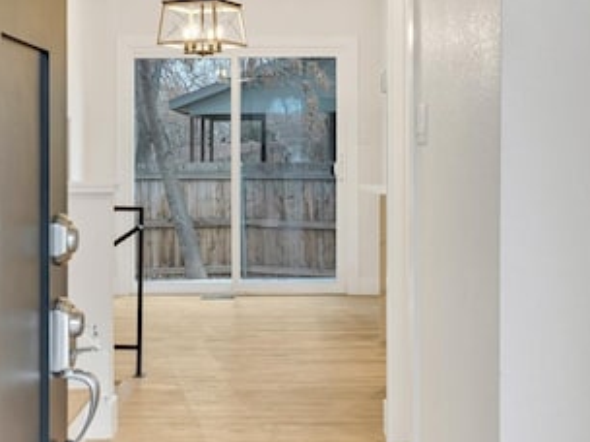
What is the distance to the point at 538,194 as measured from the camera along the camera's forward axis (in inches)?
67.1

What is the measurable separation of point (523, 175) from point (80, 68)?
6.16m

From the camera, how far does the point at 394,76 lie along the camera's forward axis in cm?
383

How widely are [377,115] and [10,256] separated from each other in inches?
257

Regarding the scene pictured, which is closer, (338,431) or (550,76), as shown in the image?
(550,76)

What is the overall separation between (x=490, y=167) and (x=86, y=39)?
242 inches

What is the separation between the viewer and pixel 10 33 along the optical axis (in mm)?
1044

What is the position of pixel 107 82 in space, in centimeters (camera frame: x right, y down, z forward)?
(-164, -121, 748)

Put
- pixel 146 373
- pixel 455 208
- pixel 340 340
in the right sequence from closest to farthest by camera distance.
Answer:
pixel 455 208 → pixel 146 373 → pixel 340 340

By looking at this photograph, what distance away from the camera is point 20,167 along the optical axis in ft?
3.63

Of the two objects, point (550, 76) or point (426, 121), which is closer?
point (550, 76)

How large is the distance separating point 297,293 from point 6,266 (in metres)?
6.58

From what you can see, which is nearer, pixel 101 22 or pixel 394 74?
pixel 394 74

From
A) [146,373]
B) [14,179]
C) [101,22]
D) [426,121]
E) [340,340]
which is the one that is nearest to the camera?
[14,179]

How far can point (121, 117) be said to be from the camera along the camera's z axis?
748 cm

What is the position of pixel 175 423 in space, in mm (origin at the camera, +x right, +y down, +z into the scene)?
(-526, 892, 3818)

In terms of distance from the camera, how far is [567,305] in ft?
5.64

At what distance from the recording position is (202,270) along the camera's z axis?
773 centimetres

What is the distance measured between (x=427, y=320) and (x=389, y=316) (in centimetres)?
105

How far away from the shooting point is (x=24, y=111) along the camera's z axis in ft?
3.68

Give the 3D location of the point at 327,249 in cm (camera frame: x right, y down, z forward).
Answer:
(29, 25, 770)

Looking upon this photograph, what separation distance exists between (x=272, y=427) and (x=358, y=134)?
414cm

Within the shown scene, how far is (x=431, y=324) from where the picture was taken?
261 cm
